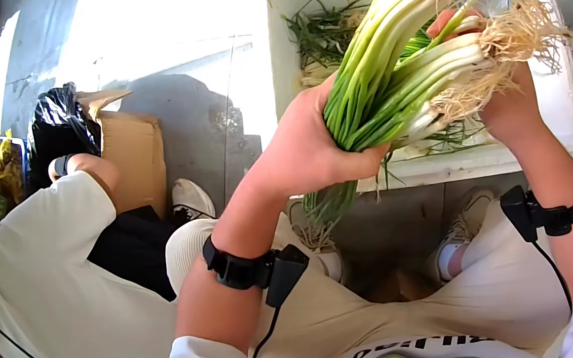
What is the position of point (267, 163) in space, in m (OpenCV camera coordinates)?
(-0.016, -0.013, 0.264)

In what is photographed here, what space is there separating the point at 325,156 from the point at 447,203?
627 millimetres

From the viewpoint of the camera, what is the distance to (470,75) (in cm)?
16.7

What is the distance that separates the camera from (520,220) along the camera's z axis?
0.28 m

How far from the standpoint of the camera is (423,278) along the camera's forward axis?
0.73m

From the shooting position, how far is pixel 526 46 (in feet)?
0.38

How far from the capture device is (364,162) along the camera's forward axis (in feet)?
0.76

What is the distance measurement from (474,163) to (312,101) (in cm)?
33.9

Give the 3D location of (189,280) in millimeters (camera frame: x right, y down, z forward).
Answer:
(-107, 110, 313)

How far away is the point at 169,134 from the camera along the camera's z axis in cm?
91.8

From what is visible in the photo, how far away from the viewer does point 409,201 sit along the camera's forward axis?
2.470 ft

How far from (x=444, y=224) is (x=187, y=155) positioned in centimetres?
74.9

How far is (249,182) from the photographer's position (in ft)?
0.91

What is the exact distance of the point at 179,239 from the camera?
0.42m

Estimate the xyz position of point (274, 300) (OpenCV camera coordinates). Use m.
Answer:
(-0.017, 0.133, 0.324)
